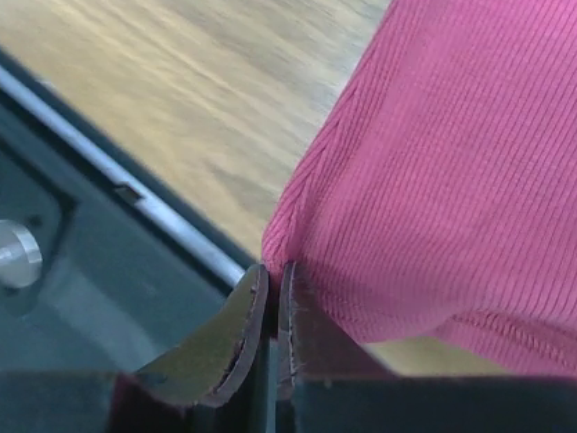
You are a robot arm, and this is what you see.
What depth would a depth sensor at the camera report for the surface at [346, 258]? (Unit: cm) Just the number.
16.0

Estimate the camera's range to the surface at [151, 347]. (Unit: cm) Just the number.
22.1

The surface at [163, 300] and the surface at [93, 399]: which is further from the camera?
surface at [163, 300]

